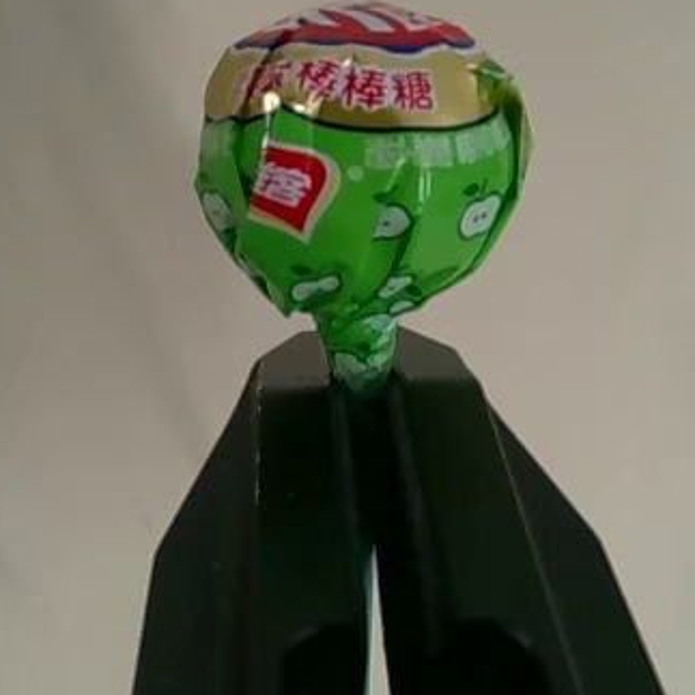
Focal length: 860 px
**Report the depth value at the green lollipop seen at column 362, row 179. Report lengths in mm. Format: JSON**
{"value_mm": 69}

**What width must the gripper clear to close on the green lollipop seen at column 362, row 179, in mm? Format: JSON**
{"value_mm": 29}

